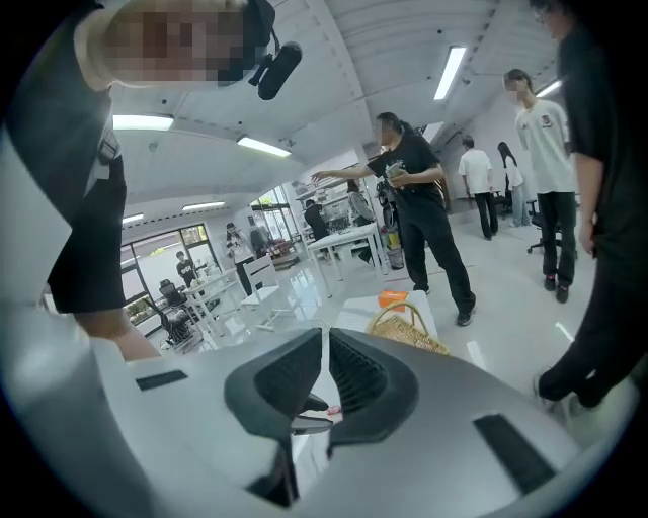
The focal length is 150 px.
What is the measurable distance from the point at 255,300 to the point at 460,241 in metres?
3.205

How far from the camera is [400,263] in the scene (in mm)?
2060

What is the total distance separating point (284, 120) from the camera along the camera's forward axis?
199.2 centimetres

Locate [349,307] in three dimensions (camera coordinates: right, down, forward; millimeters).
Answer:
(153, 317, 912)

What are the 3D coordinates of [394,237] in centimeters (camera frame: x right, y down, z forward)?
(150.3, -40.5, 313.6)

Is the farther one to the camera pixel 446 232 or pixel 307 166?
pixel 307 166

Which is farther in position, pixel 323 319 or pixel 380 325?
pixel 323 319

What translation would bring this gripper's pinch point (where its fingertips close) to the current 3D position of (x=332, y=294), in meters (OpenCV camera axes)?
(0.110, 0.477, 1.926)

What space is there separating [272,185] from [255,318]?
3860 mm

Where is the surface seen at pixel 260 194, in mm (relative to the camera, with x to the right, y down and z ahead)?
(-2052, -1957, 4489)

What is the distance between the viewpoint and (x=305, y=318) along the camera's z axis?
1.684 meters

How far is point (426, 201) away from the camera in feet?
2.802

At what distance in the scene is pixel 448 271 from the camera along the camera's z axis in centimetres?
89.7

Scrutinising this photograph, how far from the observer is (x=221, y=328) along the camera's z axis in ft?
6.618

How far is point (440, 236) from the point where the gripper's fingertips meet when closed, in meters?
1.079

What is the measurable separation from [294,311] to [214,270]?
3.741m

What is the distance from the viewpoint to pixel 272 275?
1658 mm

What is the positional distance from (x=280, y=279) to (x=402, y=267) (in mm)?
2635

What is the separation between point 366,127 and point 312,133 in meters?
1.280

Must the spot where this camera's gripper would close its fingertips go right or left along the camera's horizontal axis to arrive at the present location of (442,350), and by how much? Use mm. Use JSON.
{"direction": "right", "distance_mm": 260}

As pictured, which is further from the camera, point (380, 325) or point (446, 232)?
point (446, 232)

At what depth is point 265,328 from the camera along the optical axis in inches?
62.57

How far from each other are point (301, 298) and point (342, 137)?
361.1cm

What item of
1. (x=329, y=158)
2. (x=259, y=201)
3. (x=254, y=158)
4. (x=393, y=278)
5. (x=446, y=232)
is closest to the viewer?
(x=446, y=232)

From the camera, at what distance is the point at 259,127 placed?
6.420 ft

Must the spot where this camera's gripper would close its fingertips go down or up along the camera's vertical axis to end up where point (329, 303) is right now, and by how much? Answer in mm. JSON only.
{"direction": "down", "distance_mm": 534}

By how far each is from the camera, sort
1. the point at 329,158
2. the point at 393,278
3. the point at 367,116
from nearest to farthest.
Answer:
the point at 393,278
the point at 367,116
the point at 329,158
